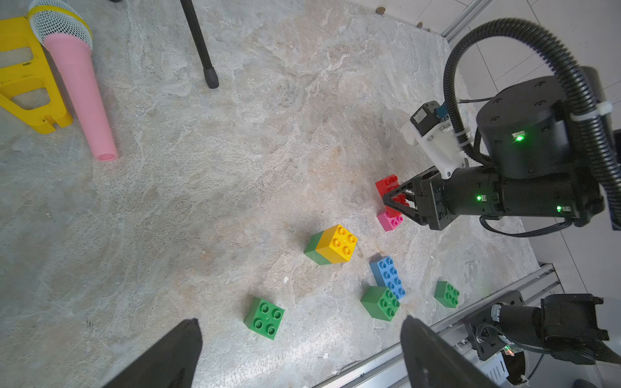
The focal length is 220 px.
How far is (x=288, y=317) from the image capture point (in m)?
0.284

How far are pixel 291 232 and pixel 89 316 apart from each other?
22.9 centimetres

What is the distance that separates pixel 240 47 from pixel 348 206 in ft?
1.048

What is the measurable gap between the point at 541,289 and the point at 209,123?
78.9 cm

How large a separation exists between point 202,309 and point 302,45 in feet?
1.529

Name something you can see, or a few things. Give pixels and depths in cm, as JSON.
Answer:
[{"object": "yellow brick", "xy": [337, 243], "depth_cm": 25.6}, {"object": "blue brick", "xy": [388, 275], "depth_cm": 33.9}, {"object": "loose green brick", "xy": [264, 317], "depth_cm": 23.9}, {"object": "pink brick", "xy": [389, 221], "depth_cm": 37.4}, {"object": "table", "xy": [235, 134], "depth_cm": 32.5}]

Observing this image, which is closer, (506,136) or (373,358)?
(506,136)

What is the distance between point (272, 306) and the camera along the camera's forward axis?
0.245m

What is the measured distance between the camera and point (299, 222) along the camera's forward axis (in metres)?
0.326

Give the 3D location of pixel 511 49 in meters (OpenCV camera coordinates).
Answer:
(0.584, -0.402, 0.602)

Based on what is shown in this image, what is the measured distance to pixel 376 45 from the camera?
21.14 inches

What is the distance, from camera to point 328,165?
0.375 meters

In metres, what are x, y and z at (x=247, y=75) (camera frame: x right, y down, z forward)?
(-0.091, -0.202, 0.364)

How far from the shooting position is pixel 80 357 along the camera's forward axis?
20.2 cm

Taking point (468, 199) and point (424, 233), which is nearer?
point (468, 199)

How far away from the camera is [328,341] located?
11.66 inches

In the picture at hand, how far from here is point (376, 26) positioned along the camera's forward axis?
56.1cm

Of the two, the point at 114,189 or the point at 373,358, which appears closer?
the point at 114,189
